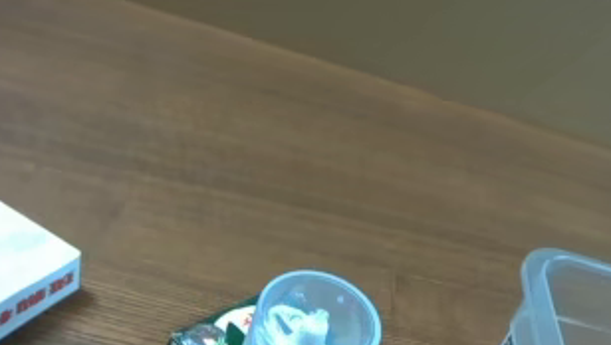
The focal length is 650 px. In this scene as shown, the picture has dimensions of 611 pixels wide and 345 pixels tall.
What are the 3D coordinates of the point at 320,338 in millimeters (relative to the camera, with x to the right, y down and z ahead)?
(4, 38, 147)

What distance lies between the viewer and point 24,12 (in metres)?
0.536

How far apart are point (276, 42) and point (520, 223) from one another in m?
0.284

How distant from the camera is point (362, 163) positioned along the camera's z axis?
1.584 feet

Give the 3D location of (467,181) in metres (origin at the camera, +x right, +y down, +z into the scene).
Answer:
(0.129, 0.007, 0.502)

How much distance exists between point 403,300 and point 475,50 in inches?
12.29

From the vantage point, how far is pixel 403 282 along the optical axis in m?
0.381

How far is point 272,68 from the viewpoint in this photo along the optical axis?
0.574 m

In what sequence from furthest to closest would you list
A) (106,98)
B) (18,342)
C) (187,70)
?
(187,70), (106,98), (18,342)

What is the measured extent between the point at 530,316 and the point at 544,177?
1.096 ft

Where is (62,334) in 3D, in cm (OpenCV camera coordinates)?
(-10.6, 7.2, 29.5)

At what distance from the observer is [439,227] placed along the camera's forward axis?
44.0cm

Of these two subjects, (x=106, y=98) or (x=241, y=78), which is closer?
(x=106, y=98)

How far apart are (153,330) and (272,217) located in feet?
0.385

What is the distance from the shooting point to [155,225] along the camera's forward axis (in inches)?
14.59

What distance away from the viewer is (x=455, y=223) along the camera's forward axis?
45.0 cm

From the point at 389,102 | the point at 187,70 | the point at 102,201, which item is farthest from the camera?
the point at 389,102

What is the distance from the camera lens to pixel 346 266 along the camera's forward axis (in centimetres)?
38.1

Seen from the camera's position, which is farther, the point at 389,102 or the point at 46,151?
the point at 389,102

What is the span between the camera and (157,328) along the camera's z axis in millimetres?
310

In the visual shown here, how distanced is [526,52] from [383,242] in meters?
0.287

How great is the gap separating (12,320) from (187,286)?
0.083m

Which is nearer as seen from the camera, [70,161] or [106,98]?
[70,161]
